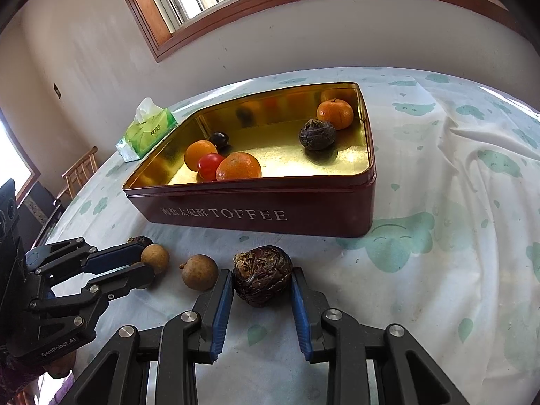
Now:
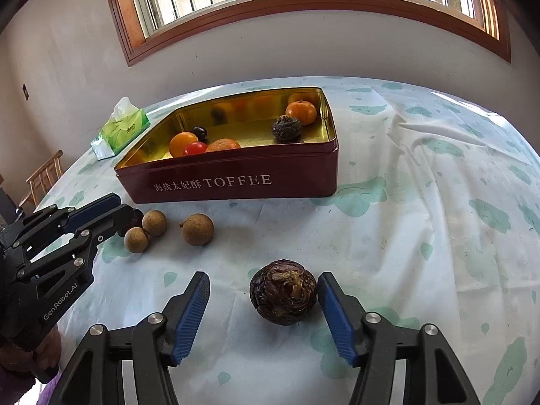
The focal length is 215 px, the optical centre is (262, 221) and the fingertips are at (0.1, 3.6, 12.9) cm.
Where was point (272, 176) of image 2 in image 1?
[287, 212]
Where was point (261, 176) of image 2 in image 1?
[274, 212]
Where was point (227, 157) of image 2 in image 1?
[235, 188]
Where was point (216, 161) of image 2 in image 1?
[222, 192]
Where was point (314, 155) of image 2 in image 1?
[339, 192]
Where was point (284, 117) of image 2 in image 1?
[314, 122]
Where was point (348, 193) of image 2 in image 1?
[385, 233]
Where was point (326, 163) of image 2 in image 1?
[357, 198]
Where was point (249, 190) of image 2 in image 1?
[262, 224]
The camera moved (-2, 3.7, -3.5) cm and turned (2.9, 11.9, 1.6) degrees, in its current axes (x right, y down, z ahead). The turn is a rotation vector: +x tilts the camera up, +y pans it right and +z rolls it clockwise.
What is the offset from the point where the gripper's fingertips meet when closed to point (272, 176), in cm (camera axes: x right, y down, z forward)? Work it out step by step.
Same point in image 1: (287, 212)
Lens distortion: small
Corrected for the turn = (287, 212) rotated by (-2.9, -11.9, -1.6) degrees = (242, 223)
Shift in y = 223 − 176 = 47 px
Pixels from centre = 223 − 221 = 2 px
Depth = (focal length × move down − pixels from centre × move ahead) / shift = (215 × 3.7 − 2 × (-3.5)) / 47 = (795.5 − (-7)) / 47 = 802.5 / 47 = 17.1 cm
Right of the camera = (x − centre x) × depth / focal length = (272 − 262) × 17.1 / 215 = 0.8 cm
Down from the camera = (y − centre y) × depth / focal length = (176 − 221) × 17.1 / 215 = -3.6 cm
Offset = (right, down, depth) − fingertips = (0.8, -3.6, 17.1) − (0.1, 3.6, 12.9) = (0.7, -7.2, 4.2) cm
Between the fingers? no
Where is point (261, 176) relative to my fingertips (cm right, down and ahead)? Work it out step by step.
Same point in image 1: (274, 212)
Lens distortion: small
Corrected for the turn = (274, 212) rotated by (-2.9, -11.9, -1.6) degrees = (229, 223)
Shift in y = 223 − 176 = 47 px
Pixels from centre = 223 − 221 = 2 px
Depth = (focal length × move down − pixels from centre × move ahead) / shift = (215 × 3.7 − 2 × (-3.5)) / 47 = (795.5 − (-7)) / 47 = 802.5 / 47 = 17.1 cm
Right of the camera = (x − centre x) × depth / focal length = (261 − 262) × 17.1 / 215 = -0.1 cm
Down from the camera = (y − centre y) × depth / focal length = (176 − 221) × 17.1 / 215 = -3.6 cm
Offset = (right, down, depth) − fingertips = (-0.1, -3.6, 17.1) − (0.1, 3.6, 12.9) = (-0.2, -7.2, 4.2) cm
Between the fingers? no
